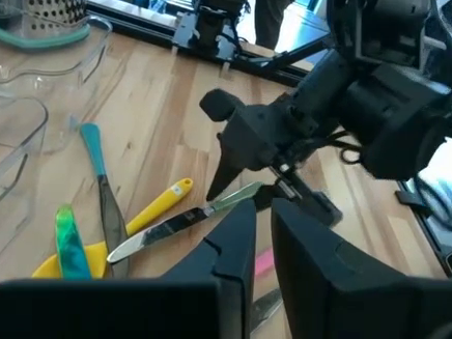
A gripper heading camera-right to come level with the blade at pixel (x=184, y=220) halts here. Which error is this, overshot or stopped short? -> overshot
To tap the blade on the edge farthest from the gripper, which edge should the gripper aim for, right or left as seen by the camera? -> left
